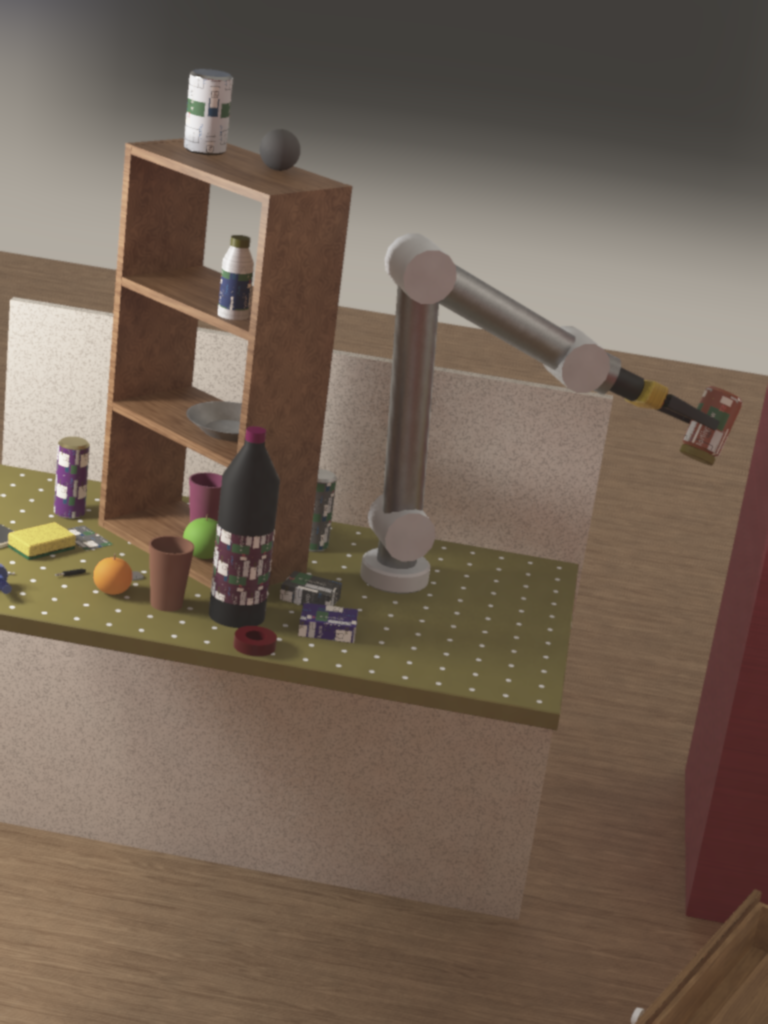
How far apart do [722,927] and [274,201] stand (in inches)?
50.57

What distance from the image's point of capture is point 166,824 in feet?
12.404

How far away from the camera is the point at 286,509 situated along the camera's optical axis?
3027 millimetres

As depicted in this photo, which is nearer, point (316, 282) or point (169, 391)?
point (316, 282)

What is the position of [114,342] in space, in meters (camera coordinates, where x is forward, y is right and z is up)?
(3.070, -0.438, 0.276)

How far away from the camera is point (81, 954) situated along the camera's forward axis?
3469 mm

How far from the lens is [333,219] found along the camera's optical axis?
286.7 centimetres

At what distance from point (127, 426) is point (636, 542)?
108.32 inches

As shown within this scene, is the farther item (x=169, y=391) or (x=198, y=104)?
(x=169, y=391)

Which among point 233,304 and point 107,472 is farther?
point 107,472

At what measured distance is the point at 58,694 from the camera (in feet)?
12.161

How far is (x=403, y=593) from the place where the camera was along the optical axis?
3.099m

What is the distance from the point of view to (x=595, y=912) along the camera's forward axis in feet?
12.474

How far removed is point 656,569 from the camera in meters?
5.455

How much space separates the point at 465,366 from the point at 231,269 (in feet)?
13.668

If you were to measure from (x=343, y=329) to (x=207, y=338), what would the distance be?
3.854 m

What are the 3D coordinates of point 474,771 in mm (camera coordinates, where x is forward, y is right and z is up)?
(3636, 174, -500)
